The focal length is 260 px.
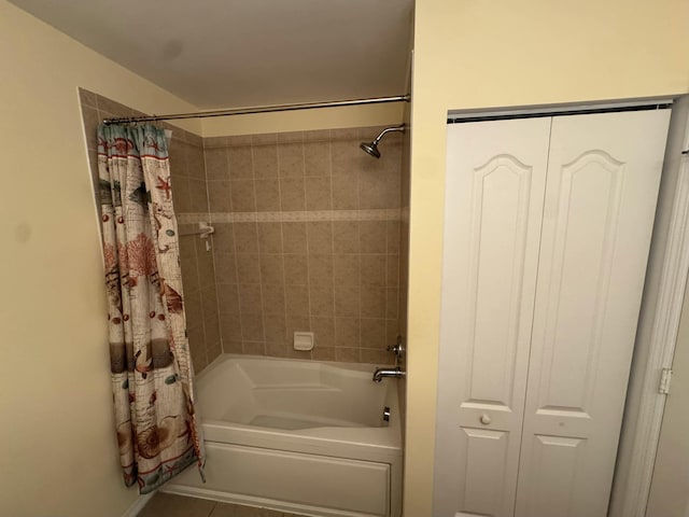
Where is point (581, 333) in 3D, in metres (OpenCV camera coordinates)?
(0.93, 0.29, 1.02)

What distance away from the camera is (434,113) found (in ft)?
3.06

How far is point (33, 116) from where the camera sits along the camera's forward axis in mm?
1013

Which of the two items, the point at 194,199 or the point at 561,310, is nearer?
the point at 561,310

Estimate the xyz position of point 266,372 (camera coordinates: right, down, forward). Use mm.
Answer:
(-660, 960, 2199)

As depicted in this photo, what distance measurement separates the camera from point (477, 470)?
1.16m

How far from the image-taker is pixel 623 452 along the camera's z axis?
1.04 meters

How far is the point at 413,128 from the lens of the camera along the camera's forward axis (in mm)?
954

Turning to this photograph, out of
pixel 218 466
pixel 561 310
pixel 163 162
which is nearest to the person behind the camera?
pixel 561 310

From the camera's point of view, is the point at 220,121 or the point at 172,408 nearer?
the point at 172,408

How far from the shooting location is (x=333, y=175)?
1938mm

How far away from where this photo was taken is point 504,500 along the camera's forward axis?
1.16 m

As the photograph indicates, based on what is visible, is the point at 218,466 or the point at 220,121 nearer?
the point at 218,466

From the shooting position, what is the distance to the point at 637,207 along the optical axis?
93cm

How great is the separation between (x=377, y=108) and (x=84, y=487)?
2617mm

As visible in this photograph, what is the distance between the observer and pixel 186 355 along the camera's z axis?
1.34m

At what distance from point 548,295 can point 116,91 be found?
87.9 inches

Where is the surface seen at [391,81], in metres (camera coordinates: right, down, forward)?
(0.28, -1.08, 1.58)

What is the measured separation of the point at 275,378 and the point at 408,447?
137 centimetres

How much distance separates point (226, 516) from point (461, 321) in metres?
1.71

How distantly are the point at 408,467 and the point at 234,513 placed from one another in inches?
43.4

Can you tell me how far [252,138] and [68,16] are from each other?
3.43 ft

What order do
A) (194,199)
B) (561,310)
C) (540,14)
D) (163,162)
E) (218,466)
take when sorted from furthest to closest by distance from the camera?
(194,199), (218,466), (163,162), (561,310), (540,14)
